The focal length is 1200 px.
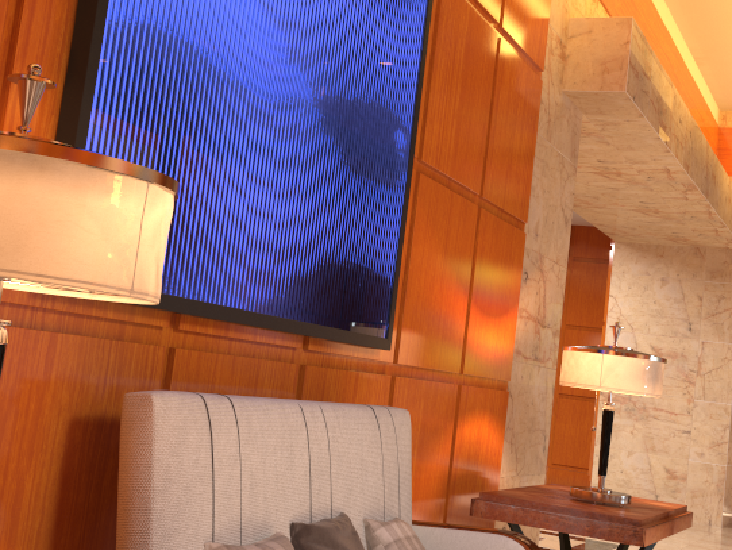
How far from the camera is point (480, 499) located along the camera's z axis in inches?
202

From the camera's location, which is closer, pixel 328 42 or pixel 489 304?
pixel 328 42

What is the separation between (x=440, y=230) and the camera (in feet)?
16.3

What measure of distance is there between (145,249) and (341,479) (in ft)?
6.62

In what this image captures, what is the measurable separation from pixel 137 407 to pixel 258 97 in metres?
1.06

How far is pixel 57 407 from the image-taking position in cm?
273

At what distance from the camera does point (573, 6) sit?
22.3 ft

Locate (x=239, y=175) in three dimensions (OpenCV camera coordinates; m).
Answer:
(-0.35, -0.28, 3.30)

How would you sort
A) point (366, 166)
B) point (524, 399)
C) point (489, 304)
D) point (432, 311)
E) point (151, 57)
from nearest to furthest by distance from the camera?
point (151, 57) < point (366, 166) < point (432, 311) < point (489, 304) < point (524, 399)

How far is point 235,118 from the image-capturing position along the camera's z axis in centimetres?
325

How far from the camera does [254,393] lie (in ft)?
11.8

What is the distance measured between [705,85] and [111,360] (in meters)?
9.63

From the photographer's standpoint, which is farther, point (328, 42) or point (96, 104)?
point (328, 42)

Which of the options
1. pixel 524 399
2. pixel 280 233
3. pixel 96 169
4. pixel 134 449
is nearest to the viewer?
pixel 96 169

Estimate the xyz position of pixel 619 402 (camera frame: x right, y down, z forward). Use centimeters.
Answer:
(260, 129, 1250)

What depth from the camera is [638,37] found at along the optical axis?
266 inches

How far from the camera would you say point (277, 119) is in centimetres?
347

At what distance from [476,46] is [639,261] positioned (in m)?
7.81

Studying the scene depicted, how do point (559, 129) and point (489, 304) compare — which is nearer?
point (489, 304)

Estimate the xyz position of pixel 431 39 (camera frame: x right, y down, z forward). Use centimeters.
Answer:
(26, -93, 469)

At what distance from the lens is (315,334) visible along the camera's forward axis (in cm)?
381

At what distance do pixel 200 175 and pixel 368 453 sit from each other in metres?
1.08

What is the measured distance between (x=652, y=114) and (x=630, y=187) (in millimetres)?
2166
